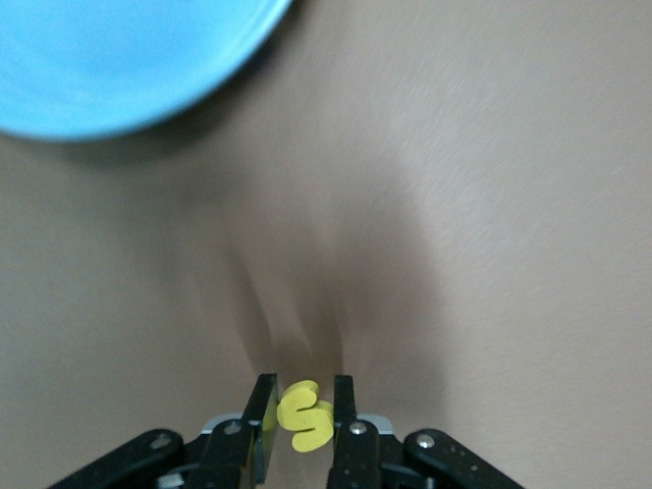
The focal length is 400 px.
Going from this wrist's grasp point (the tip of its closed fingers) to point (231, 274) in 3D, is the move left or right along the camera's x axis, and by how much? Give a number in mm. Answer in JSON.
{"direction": "left", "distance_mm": 31}

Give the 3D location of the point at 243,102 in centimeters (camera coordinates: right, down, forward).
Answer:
(-3.5, -6.0, 16.0)

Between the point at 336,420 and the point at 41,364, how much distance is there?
0.497 ft

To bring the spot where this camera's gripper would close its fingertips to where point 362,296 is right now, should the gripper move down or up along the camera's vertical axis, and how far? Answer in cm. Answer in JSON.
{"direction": "up", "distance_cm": 4.2}

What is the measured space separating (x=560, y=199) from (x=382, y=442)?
112 mm

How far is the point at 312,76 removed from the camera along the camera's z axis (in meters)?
0.157

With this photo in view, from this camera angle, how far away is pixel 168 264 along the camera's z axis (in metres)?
0.172

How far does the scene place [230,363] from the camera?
174mm

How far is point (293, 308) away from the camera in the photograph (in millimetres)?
168

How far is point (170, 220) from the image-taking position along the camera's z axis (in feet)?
0.557

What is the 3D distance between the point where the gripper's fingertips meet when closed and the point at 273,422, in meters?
0.018

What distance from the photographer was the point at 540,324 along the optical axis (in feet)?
0.513

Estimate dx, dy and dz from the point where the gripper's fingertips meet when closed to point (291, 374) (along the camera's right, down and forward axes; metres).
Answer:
(-0.006, -0.008, 0.007)

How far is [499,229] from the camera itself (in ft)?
0.508

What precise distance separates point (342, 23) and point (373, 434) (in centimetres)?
14.7

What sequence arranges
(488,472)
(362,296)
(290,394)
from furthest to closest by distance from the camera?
1. (362,296)
2. (290,394)
3. (488,472)

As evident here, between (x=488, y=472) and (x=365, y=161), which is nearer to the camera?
(x=488, y=472)

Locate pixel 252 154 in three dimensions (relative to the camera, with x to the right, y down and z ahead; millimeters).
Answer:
(-32, -39, 162)

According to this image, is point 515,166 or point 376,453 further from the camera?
point 515,166

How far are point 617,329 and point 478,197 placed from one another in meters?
0.075

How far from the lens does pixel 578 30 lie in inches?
5.69

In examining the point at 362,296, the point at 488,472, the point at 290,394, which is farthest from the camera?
the point at 362,296

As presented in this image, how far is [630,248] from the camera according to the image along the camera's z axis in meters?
0.150

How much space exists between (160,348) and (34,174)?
0.096m

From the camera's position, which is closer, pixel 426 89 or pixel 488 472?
pixel 488 472

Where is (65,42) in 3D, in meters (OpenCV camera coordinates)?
(-0.107, -0.084, 0.159)

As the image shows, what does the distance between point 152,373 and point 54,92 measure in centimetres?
12.5
